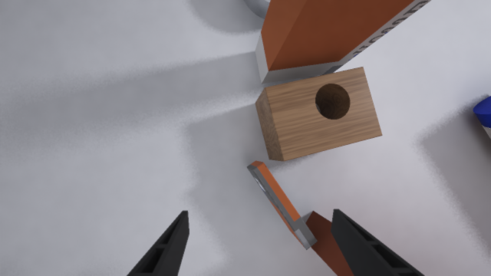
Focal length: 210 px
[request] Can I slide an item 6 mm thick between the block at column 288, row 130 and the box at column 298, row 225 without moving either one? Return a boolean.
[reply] true
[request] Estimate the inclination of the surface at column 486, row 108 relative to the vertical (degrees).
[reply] approx. 0°
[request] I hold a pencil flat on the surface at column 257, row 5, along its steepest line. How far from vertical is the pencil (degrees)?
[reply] approx. 12°
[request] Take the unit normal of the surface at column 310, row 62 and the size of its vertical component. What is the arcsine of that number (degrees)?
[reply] approx. 0°
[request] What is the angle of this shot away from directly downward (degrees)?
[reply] approx. 7°
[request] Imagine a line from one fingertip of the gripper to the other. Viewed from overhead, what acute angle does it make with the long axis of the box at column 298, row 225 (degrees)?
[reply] approx. 56°
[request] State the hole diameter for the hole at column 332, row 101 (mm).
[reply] approx. 26 mm
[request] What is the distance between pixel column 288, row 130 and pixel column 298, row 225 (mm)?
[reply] approx. 66 mm
